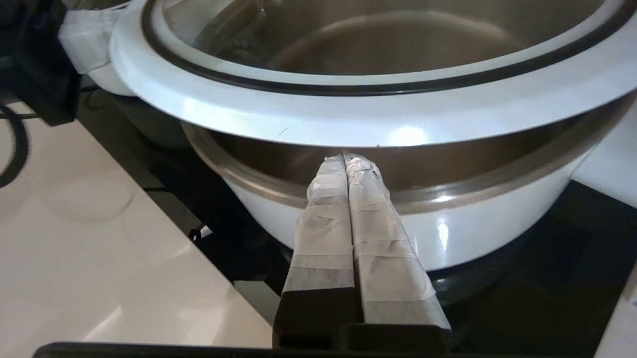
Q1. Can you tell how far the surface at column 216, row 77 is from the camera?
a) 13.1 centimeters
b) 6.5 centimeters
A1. a

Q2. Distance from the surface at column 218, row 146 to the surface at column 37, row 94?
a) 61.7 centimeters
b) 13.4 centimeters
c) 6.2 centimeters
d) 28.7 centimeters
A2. b

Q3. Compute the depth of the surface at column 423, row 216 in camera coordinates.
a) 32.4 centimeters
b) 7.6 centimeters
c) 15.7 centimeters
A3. c

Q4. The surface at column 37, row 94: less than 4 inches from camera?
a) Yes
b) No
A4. b

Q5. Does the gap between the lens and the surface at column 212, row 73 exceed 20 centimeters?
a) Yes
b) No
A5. b

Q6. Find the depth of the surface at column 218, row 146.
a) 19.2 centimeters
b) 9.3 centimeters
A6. a

